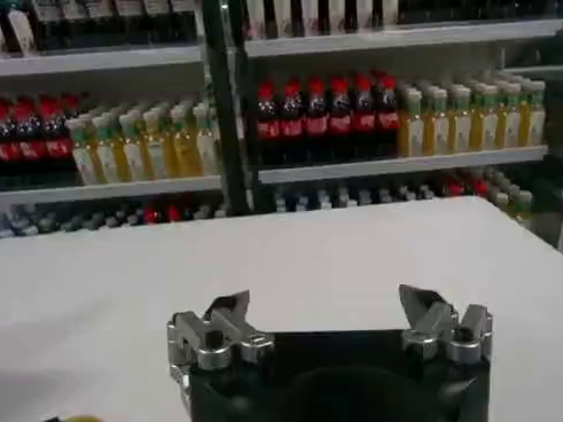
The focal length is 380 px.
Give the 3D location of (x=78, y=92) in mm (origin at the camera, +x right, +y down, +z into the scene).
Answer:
(-700, -411, 1390)

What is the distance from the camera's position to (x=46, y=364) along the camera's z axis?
1.246 ft

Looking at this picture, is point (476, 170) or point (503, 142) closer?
point (503, 142)

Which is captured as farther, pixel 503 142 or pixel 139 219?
pixel 139 219

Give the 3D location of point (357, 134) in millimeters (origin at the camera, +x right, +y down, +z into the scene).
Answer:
(229, -228, 1127)

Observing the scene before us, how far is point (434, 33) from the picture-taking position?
1.013 metres

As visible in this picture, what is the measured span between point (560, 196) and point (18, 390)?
132.8 cm

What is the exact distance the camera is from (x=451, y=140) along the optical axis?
111.1 centimetres

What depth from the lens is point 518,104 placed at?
106.9 centimetres

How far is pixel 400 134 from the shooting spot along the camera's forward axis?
3.701ft

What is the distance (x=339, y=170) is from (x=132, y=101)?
78.6 centimetres

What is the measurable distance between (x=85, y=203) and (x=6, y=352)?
1.128m

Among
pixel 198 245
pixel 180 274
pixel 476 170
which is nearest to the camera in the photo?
pixel 180 274

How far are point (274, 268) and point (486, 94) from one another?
36.43 inches

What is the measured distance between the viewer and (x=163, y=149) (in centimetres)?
116.1

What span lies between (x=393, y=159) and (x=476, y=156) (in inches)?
9.76

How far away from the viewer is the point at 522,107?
106.7 centimetres

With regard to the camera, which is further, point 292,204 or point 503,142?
point 292,204

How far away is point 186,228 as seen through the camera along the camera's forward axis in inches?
25.60

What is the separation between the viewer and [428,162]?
43.49 inches

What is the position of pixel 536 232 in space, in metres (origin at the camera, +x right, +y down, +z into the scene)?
(0.853, 0.070, 1.189)

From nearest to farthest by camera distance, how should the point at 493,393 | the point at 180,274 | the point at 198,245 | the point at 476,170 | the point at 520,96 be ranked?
the point at 493,393, the point at 180,274, the point at 198,245, the point at 520,96, the point at 476,170

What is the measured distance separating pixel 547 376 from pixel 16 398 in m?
0.451
